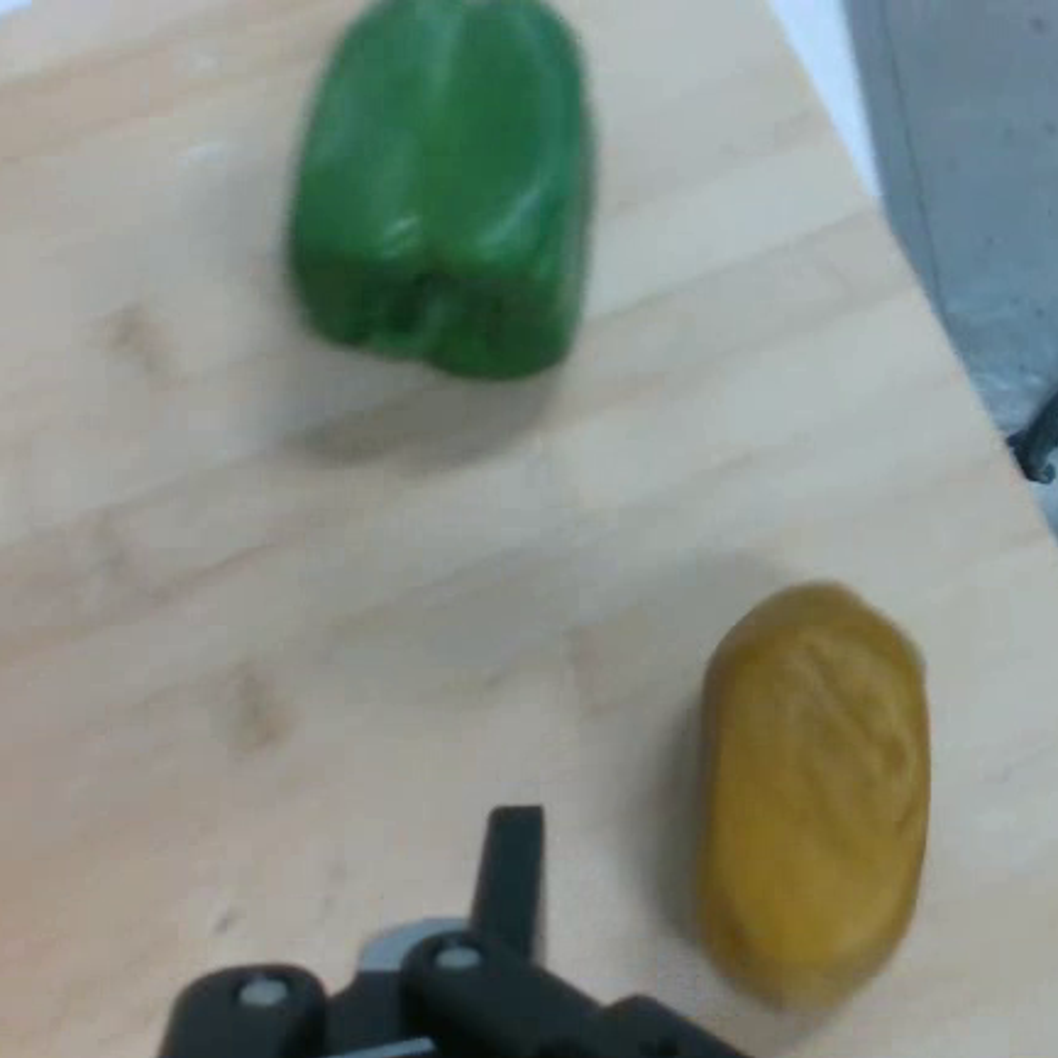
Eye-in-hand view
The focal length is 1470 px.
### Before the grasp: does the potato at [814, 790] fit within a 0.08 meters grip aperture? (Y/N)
Y.

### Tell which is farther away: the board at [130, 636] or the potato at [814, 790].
The board.

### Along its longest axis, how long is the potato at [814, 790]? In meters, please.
0.091 meters.

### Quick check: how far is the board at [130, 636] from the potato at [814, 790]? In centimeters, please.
16.6 centimeters.

